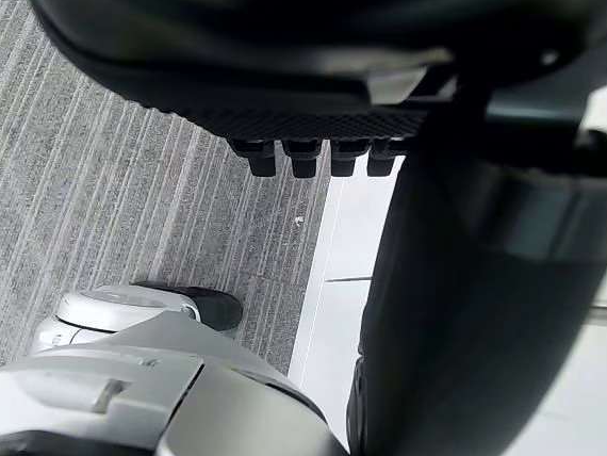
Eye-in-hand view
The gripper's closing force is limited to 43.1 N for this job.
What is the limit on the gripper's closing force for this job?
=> 43.1 N
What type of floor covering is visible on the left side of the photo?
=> Grey striped carpet
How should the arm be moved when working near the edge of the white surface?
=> Slowly, avoiding contact with the edge.
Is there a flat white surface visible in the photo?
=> Yes, it is visible.
what is distance of the point at (98, 353) to the camera
=> 7.1 cm.
Of the floor located at (118, 176) and the point at (578, 442), which sits deeper in the scene?
=> The floor located at (118, 176).
